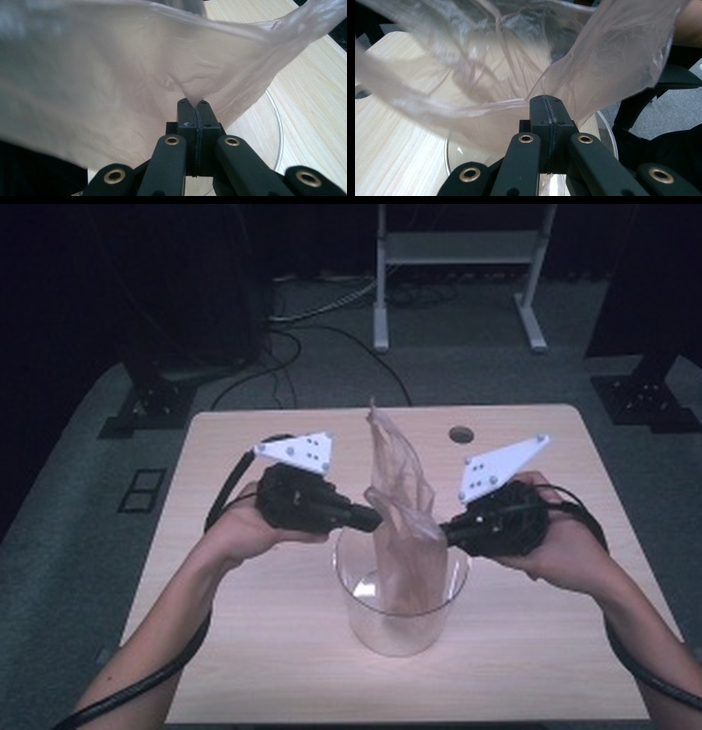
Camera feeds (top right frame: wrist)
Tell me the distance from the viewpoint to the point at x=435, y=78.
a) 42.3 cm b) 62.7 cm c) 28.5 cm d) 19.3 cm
a
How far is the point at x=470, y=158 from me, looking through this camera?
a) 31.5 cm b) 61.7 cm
a
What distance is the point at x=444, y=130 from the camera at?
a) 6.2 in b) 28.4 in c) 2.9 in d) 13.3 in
d
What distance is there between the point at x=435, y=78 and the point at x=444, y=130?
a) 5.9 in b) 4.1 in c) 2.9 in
a
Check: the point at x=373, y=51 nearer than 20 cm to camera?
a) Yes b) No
b
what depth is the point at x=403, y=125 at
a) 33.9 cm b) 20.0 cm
a
